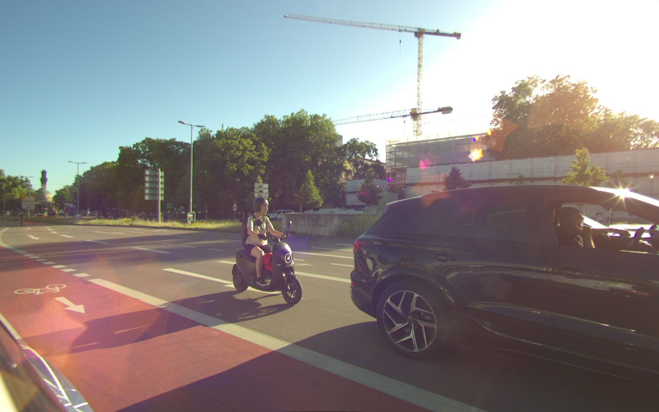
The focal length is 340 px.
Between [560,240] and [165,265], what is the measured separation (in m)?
9.05

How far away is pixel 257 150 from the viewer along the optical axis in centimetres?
6707

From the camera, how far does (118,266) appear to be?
9.21 m

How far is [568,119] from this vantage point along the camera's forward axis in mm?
46896

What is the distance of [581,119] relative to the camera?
45799 millimetres

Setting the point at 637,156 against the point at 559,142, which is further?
the point at 559,142

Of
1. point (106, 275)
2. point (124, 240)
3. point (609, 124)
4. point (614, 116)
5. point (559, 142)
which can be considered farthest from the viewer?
point (614, 116)

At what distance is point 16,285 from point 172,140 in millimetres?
78024

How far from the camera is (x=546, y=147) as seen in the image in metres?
48.1

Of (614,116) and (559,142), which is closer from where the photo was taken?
(559,142)

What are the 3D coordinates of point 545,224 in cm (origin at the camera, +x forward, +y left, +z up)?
(282, -181, -15)

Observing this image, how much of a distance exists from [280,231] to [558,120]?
54318 millimetres

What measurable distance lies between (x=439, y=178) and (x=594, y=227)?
4994 centimetres

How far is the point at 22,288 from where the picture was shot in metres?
6.69

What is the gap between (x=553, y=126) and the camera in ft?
165

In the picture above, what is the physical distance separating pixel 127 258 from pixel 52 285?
13.8ft

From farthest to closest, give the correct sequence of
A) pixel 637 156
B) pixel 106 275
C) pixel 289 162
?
pixel 289 162 > pixel 637 156 > pixel 106 275

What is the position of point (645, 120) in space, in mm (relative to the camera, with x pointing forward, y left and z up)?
(54806, -51314, 13138)

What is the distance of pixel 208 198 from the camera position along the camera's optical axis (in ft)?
220

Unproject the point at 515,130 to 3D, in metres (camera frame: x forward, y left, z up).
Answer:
(54.85, -30.65, 11.57)

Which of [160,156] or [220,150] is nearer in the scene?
[220,150]

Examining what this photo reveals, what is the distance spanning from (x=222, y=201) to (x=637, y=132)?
74.2 m

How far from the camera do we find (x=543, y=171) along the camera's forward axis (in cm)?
4265
